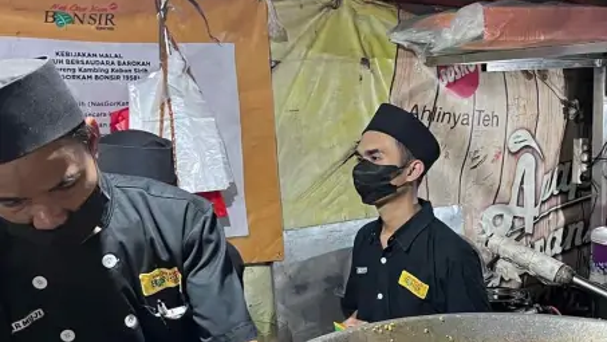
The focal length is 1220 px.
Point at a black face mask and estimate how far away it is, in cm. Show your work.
Position in the image: (374, 181)
Endpoints: (353, 177), (401, 187)
Apparent size = sqrt((401 - 353)**2 + (187 - 177)**2) = 49 px
Physical size ~ 13.2 cm
Depth = focal length * physical size / apparent size = 1220 * 13.2 / 49 = 328.7 cm
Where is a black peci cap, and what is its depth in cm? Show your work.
Position in the image: (406, 132)
Endpoints: (377, 110), (440, 156)
Apparent size = sqrt((440 - 377)**2 + (156 - 110)**2) = 78 px
Physical size ~ 21.2 cm
Depth = focal length * physical size / apparent size = 1220 * 21.2 / 78 = 331.6 cm
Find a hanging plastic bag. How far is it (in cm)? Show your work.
Position in the image: (182, 125)
Endpoints: (153, 73), (217, 189)
Apparent size = sqrt((217 - 153)**2 + (189 - 73)**2) = 132 px
Physical size ~ 35.6 cm
Depth = focal length * physical size / apparent size = 1220 * 35.6 / 132 = 329.0 cm
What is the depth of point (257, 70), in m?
3.455
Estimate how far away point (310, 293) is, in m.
3.690
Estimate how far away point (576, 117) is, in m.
4.549
